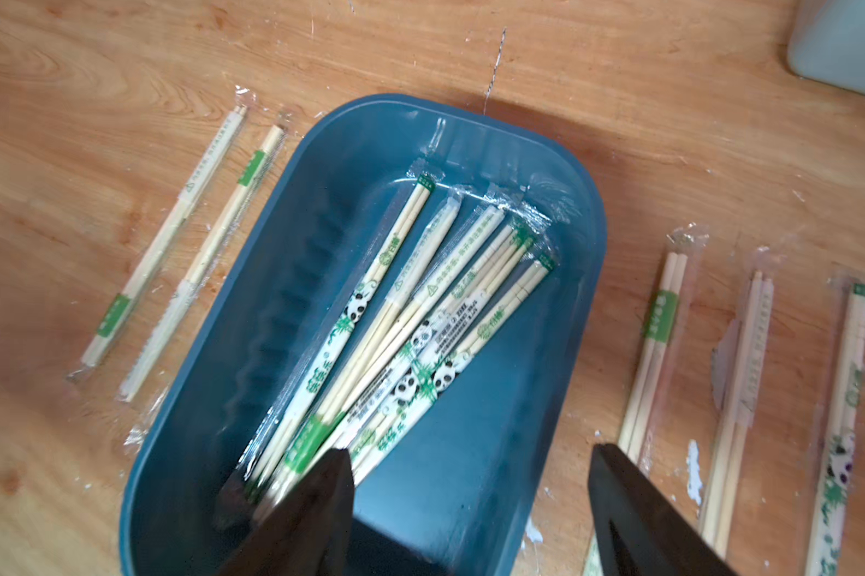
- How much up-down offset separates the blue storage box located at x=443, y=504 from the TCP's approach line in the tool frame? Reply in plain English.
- Approximately 11.4 centimeters down.
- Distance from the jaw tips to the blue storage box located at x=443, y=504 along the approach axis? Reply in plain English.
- That'd be 6.0 centimeters.
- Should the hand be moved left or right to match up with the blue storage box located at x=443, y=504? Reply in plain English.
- Looks like left.
